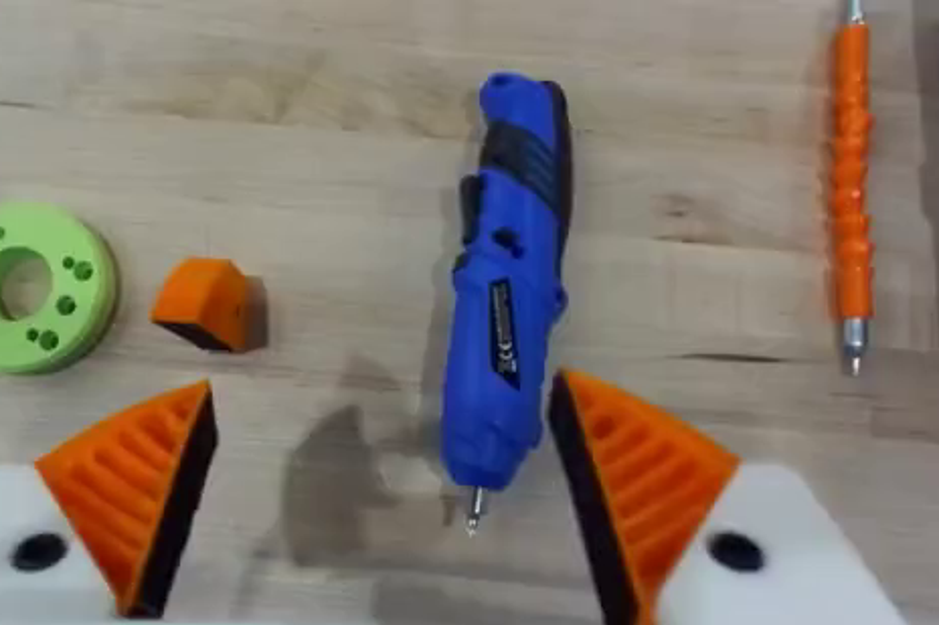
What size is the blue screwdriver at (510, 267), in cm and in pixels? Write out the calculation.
Real size: about 20.2 cm
Edges: (494, 489), (524, 78)
Size in the image = sqrt((524 - 494)^2 + (489 - 78)^2) = 412 px
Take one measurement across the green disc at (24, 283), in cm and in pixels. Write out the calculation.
Real size: about 8.7 cm
Edges: (24, 203), (24, 371)
Size in the image = 371 - 203 = 168 px
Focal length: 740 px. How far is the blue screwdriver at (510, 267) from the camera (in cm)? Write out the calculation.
Depth = focal length * real size / size in the image = 740 * 20.2 / 412 = 36.3 cm
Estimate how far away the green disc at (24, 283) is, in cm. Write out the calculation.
Depth = focal length * real size / size in the image = 740 * 8.7 / 168 = 38.3 cm
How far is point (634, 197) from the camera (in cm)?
39.3
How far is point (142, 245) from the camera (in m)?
0.395
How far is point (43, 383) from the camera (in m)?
0.386
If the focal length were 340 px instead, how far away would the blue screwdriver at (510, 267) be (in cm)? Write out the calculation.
Depth = focal length * real size / size in the image = 340 * 20.2 / 412 = 16.7 cm
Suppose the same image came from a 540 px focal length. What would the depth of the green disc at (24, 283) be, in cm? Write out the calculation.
Depth = focal length * real size / size in the image = 540 * 8.7 / 168 = 28.0 cm
